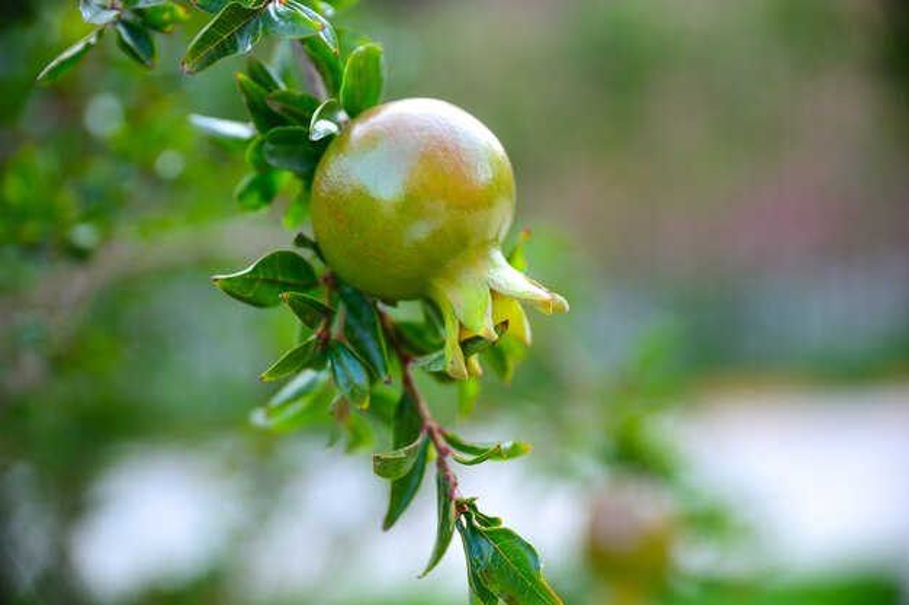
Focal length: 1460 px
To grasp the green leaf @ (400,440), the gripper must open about one centimetre.
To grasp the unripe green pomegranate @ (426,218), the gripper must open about six centimetres.
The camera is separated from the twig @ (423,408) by forty-five centimetres.
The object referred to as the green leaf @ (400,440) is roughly four centimetres long.
